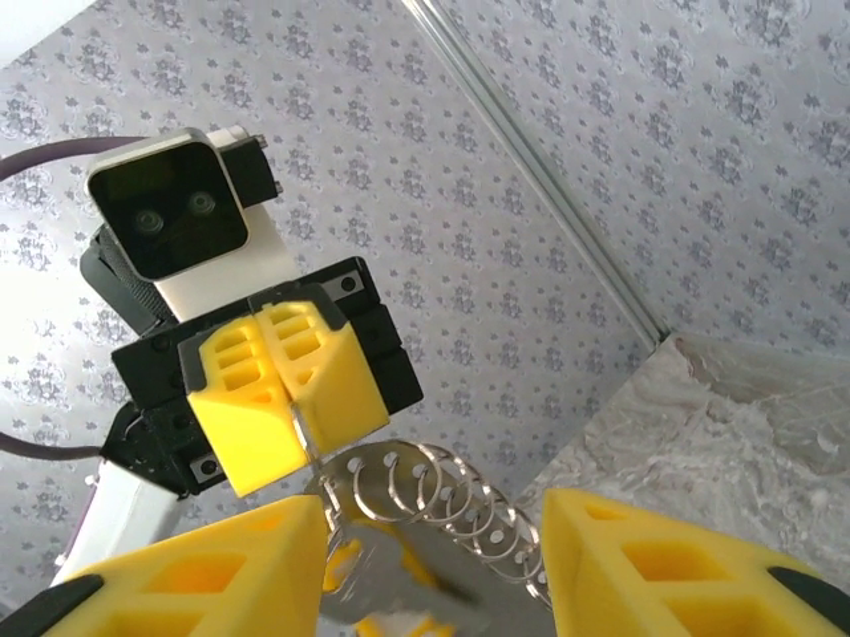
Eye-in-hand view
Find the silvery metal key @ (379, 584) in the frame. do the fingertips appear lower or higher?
higher
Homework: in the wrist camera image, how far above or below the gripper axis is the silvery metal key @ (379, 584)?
4.1 centimetres down
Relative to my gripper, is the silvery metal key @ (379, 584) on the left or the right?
left
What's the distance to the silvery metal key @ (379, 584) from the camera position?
12.6 centimetres
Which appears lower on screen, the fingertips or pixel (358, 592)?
pixel (358, 592)
